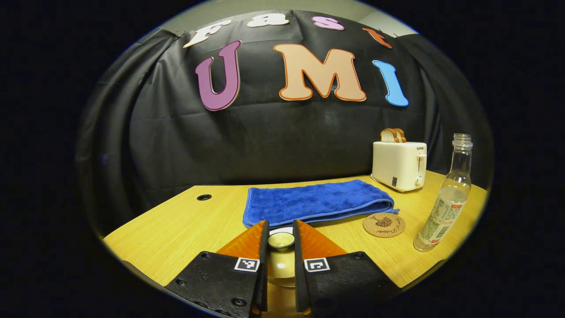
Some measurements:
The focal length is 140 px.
Seen from the camera, the spot at pixel x=295, y=137 lies at a depth of 49 centimetres.
Compared with the spot at pixel x=189, y=212, the spot at pixel x=254, y=160 is farther from the lens by 22 centimetres.
From the viewpoint of this photo, the spot at pixel x=314, y=218 is 23 centimetres away.
